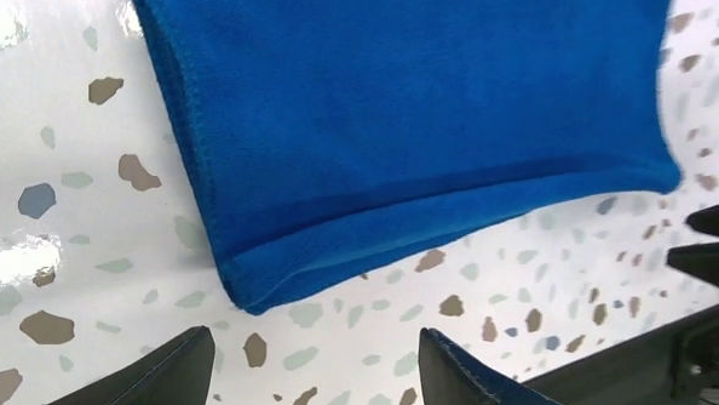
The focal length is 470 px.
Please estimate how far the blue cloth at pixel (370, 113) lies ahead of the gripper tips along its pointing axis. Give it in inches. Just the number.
5.0
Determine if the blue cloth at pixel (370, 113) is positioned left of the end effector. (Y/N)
N
